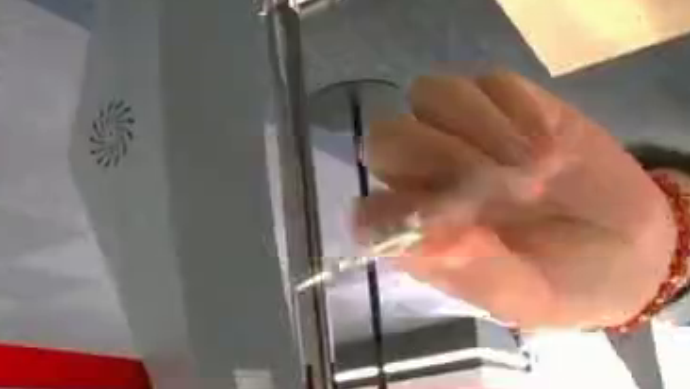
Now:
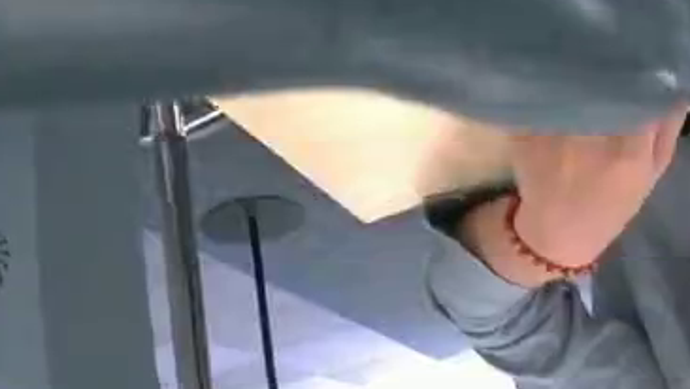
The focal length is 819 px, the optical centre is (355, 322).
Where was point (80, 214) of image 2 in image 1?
[201, 83]
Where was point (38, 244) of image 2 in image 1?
[162, 112]
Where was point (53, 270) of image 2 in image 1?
[177, 140]
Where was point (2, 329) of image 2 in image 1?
[126, 198]
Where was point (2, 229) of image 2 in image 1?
[125, 96]
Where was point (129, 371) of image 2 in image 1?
[248, 246]
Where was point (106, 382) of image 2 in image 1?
[226, 256]
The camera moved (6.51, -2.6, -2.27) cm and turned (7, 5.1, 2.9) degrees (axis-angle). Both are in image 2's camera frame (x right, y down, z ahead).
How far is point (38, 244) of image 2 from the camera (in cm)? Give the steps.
Match in image 1: (162, 112)
Lens distortion: small
Without the rotation = (162, 112) rotated by (-7, -5.1, -2.9) degrees = (81, 224)
Shift in x = 81 - 38 = 43 px
Pixels from centre = 81 - 355 = -274 px
Depth = (focal length × move right - pixels from centre × move ahead) / shift = (819 × 6.51 - (-274) × (-2.27)) / 43 = (5331.69 - 621.98) / 43 = 4709.71 / 43 = 109.5 cm
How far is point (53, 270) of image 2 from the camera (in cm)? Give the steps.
Match in image 1: (177, 140)
Lens distortion: small
Without the rotation = (177, 140) rotated by (-7, -5.1, -2.9) degrees = (96, 251)
Shift in x = 96 - 53 = 43 px
Pixels from centre = 96 - 355 = -259 px
Depth = (focal length × move right - pixels from centre × move ahead) / shift = (819 × 6.51 - (-259) × (-2.27)) / 43 = (5331.69 - 587.93) / 43 = 4743.76 / 43 = 110.3 cm
